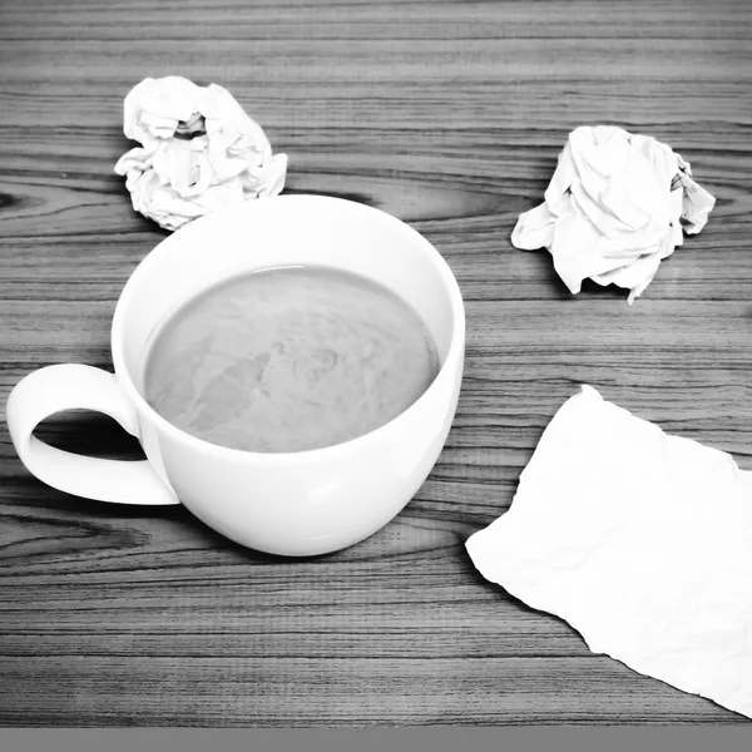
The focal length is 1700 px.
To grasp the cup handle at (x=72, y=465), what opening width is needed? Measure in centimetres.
Width-wise, the cup handle at (x=72, y=465) comes in at 3.3 cm.
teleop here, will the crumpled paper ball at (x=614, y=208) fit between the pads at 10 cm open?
Yes.
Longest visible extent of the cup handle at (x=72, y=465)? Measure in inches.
From one end to the other, the cup handle at (x=72, y=465) is roughly 1.9 in.
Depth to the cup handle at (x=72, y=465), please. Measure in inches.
The cup handle at (x=72, y=465) appears at a camera distance of 19.0 in.
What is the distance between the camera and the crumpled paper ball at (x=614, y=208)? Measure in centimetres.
From the viewpoint of this photo, the crumpled paper ball at (x=614, y=208) is 55.0 cm away.
